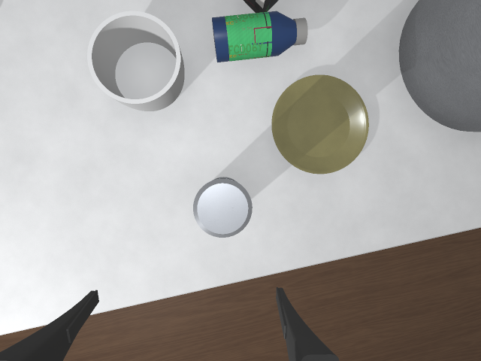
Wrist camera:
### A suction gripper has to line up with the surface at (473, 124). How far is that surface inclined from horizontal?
Approximately 84°.

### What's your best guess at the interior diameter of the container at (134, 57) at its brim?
Approximately 91mm.

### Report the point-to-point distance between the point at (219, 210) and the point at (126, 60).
Approximately 252mm.

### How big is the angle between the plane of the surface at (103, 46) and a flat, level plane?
Approximately 88°.

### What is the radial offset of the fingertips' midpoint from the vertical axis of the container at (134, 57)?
Approximately 209mm.

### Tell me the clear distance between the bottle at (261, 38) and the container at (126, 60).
Approximately 40mm.

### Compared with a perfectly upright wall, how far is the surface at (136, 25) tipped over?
Approximately 2°.

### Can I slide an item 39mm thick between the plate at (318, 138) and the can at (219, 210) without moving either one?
Yes.

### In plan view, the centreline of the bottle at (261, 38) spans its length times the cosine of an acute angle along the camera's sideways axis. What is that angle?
Approximately 7°.

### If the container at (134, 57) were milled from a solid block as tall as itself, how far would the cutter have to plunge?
Approximately 57mm.

